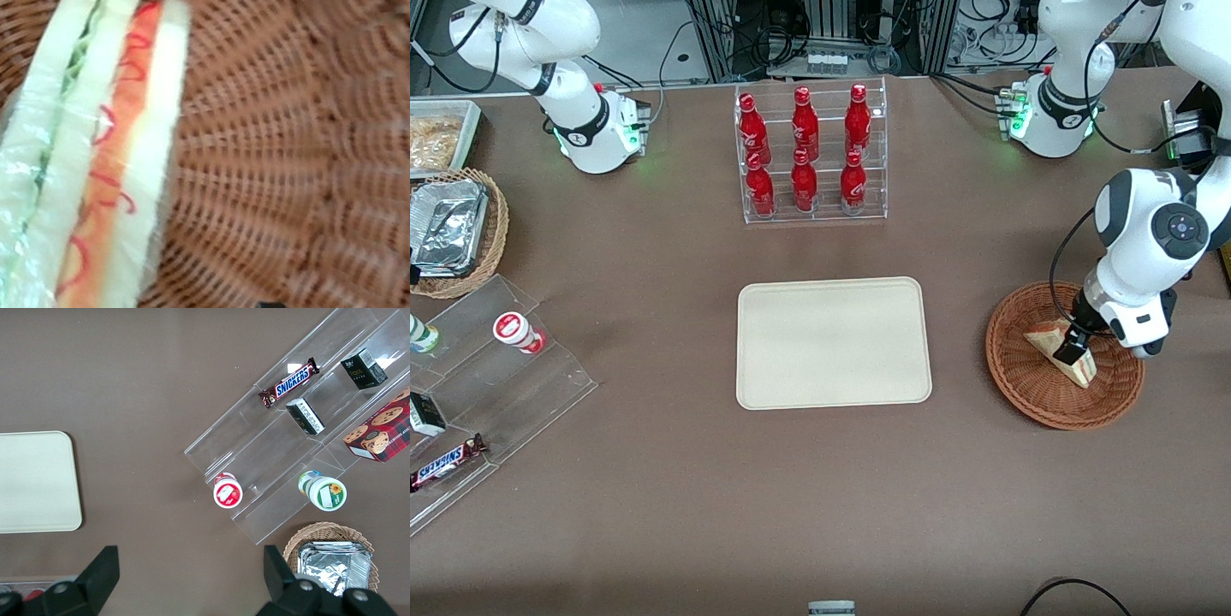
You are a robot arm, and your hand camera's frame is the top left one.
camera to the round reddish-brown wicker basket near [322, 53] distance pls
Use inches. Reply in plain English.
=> The camera is 9.9 inches from the round reddish-brown wicker basket near [322, 53].
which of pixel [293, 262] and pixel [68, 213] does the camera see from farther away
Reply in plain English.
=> Pixel [293, 262] lies farther out.
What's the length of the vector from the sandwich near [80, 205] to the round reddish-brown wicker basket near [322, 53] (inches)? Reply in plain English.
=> roughly 5.3 inches
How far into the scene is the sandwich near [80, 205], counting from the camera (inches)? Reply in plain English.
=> Its depth is about 6.4 inches.
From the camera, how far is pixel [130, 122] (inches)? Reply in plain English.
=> Roughly 7.2 inches.
